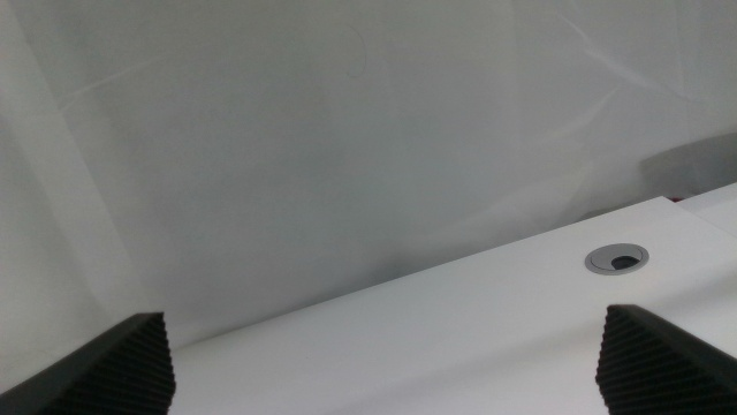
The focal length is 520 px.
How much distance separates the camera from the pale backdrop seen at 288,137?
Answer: Approximately 0.573 m.
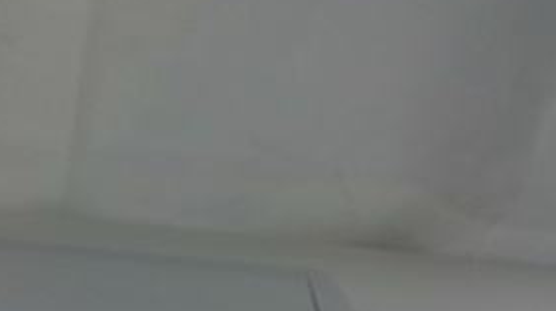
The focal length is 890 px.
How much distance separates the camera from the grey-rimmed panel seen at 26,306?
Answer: Approximately 0.433 m.
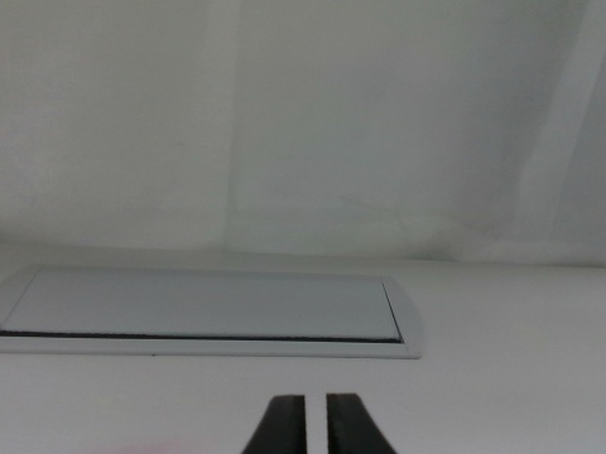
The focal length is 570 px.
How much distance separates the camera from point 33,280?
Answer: Approximately 0.477 m.
